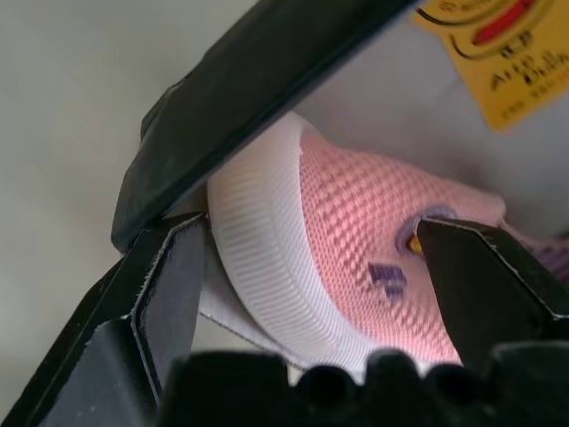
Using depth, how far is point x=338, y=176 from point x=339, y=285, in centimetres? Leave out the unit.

2.9

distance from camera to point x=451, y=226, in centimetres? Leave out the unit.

8.9

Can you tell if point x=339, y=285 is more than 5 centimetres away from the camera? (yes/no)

yes

